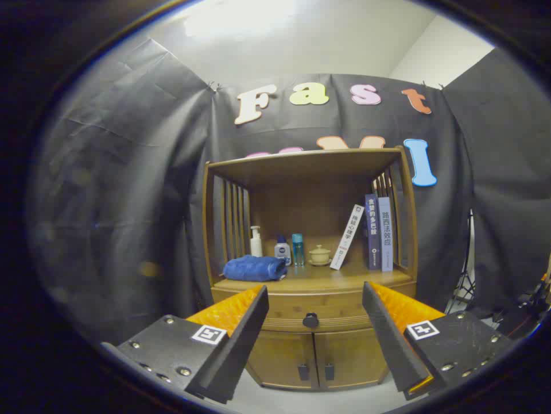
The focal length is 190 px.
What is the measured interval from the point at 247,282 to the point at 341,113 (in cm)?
104.1

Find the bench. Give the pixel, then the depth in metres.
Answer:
(317, 281), 0.460 metres

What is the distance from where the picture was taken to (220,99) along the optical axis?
1.14 m

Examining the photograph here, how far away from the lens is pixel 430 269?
64.8cm

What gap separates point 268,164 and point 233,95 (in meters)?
1.05

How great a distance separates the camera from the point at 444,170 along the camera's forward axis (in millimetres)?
682

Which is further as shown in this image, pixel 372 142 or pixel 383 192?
pixel 372 142

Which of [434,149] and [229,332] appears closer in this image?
[229,332]

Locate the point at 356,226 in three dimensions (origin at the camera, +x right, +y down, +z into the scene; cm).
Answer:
(25.4, 7.0, 55.6)

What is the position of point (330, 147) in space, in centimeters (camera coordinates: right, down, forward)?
(26.2, -34.6, 87.2)

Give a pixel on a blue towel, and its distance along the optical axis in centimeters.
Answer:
(254, 268), 49.9 centimeters

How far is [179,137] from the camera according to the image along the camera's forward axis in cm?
85.6

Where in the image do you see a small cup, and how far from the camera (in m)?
(319, 255), 0.636 m

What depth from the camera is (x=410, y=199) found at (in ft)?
1.21

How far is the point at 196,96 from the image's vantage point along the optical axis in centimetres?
97.5

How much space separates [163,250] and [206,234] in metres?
0.44

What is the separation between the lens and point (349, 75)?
0.95 metres

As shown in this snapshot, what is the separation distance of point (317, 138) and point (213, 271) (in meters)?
0.83

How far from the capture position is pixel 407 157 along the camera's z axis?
0.76 m

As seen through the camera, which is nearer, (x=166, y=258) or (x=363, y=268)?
(x=363, y=268)

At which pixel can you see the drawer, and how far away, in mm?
(311,313), 362 mm
